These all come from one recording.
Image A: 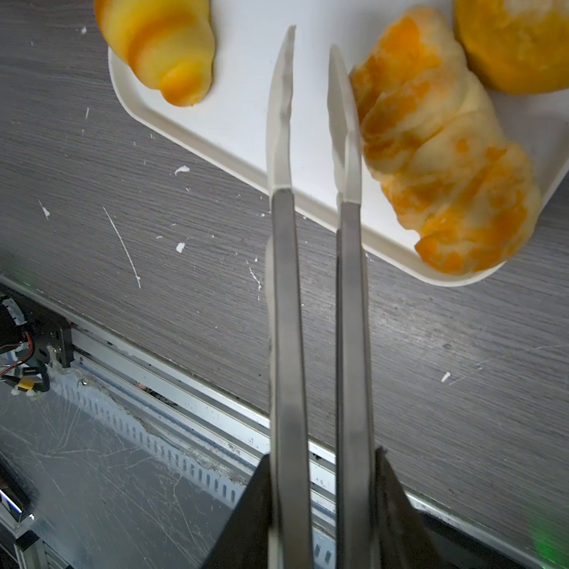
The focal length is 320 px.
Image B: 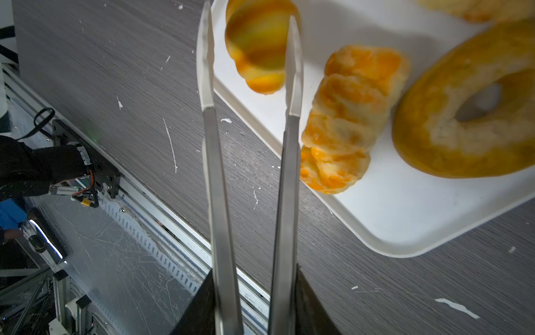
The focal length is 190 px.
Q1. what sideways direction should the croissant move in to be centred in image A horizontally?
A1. left

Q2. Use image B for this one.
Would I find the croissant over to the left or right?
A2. right

